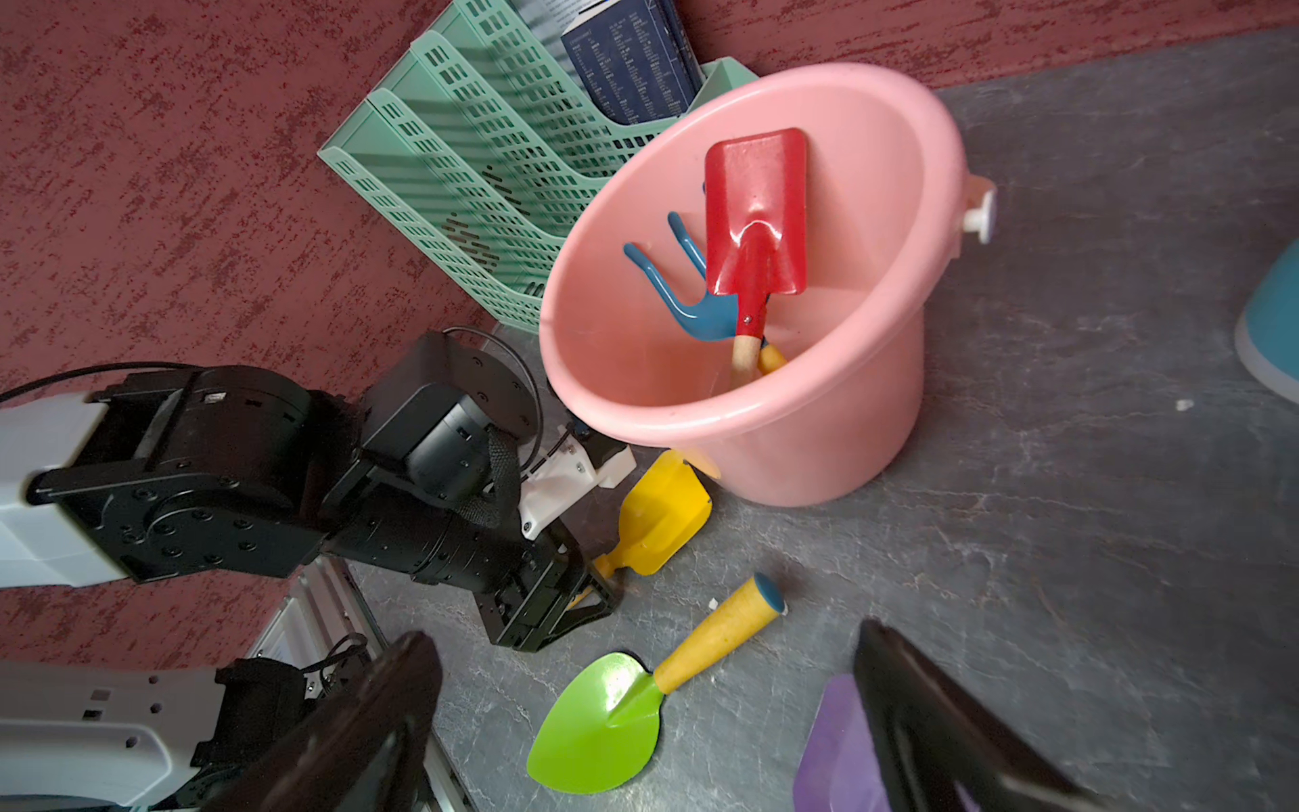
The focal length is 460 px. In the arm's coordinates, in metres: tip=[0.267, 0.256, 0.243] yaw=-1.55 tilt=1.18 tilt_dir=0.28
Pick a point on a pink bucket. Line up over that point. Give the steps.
Pink bucket: pixel (843, 436)
Where the gripper would land: (860, 725)
Gap right in the picture ≈ 0.039 m (measured parallel to the ground, though from here the point appears left of the landing spot)
Gap up in the picture ≈ 0.106 m
Picture right, in the arm's axes = (cos(yaw), sin(yaw)) = (cos(-1.55), sin(-1.55)) = (0.021, -1.000)
Picture up, in the arm's axes = (-sin(yaw), cos(yaw)) = (1.000, 0.021)
Move = gap right × picture right + gap up × picture up = 0.039 × (0.021, -1.000) + 0.106 × (1.000, 0.021) = (0.107, -0.037) m
Target = tip + move = (0.267, 0.256) + (0.107, -0.037) = (0.374, 0.219) m
Distance to move = √(0.107² + (-0.037)²) = 0.113 m
Lined up to begin with (within 0.02 m)? 0.113 ≥ 0.02, so no
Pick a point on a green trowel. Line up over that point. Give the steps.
Green trowel: pixel (604, 725)
Where the gripper would land: (860, 725)
Gap right in the picture ≈ -0.171 m
Gap up in the picture ≈ 0.003 m
Picture right, in the arm's axes = (cos(yaw), sin(yaw)) = (cos(-1.55), sin(-1.55)) = (0.021, -1.000)
Picture up, in the arm's axes = (-sin(yaw), cos(yaw)) = (1.000, 0.021)
Move = gap right × picture right + gap up × picture up = -0.171 × (0.021, -1.000) + 0.003 × (1.000, 0.021) = (-0.001, 0.171) m
Target = tip + move = (0.267, 0.256) + (-0.001, 0.171) = (0.266, 0.427) m
Distance to move = √((-0.001)² + 0.171²) = 0.171 m
Lined up to begin with (within 0.02 m)? 0.171 ≥ 0.02, so no
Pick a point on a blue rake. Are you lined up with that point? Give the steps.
Blue rake: pixel (710, 321)
Where the gripper would land: (860, 725)
Gap right in the picture ≈ -0.025 m
Gap up in the picture ≈ 0.215 m
Picture right, in the arm's axes = (cos(yaw), sin(yaw)) = (cos(-1.55), sin(-1.55)) = (0.021, -1.000)
Picture up, in the arm's axes = (-sin(yaw), cos(yaw)) = (1.000, 0.021)
Move = gap right × picture right + gap up × picture up = -0.025 × (0.021, -1.000) + 0.215 × (1.000, 0.021) = (0.214, 0.030) m
Target = tip + move = (0.267, 0.256) + (0.214, 0.030) = (0.481, 0.286) m
Distance to move = √(0.214² + 0.030²) = 0.216 m
Lined up (within 0.02 m)? 0.216 ≥ 0.02, so no
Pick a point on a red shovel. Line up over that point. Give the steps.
Red shovel: pixel (755, 203)
Where the gripper would land: (860, 725)
Gap right in the picture ≈ 0.029 m (measured parallel to the ground, though from here the point appears left of the landing spot)
Gap up in the picture ≈ 0.247 m
Picture right, in the arm's axes = (cos(yaw), sin(yaw)) = (cos(-1.55), sin(-1.55)) = (0.021, -1.000)
Picture up, in the arm's axes = (-sin(yaw), cos(yaw)) = (1.000, 0.021)
Move = gap right × picture right + gap up × picture up = 0.029 × (0.021, -1.000) + 0.247 × (1.000, 0.021) = (0.248, -0.024) m
Target = tip + move = (0.267, 0.256) + (0.248, -0.024) = (0.515, 0.232) m
Distance to move = √(0.248² + (-0.024)²) = 0.249 m
Lined up to begin with (within 0.02 m)? 0.249 ≥ 0.02, so no
